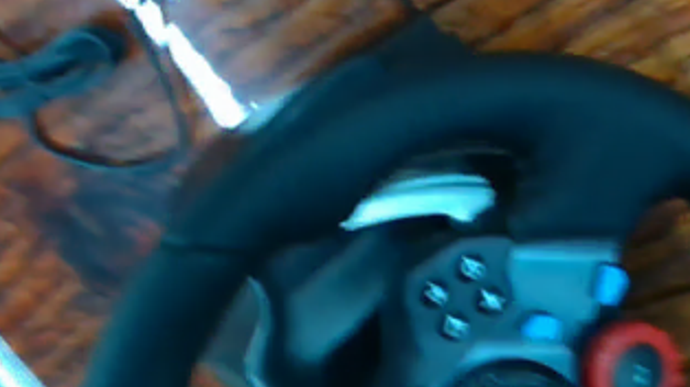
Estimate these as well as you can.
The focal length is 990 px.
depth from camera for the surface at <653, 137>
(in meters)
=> 0.318 metres
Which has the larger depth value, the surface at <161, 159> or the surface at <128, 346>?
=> the surface at <161, 159>
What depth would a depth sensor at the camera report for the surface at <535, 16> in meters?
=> 0.420 metres
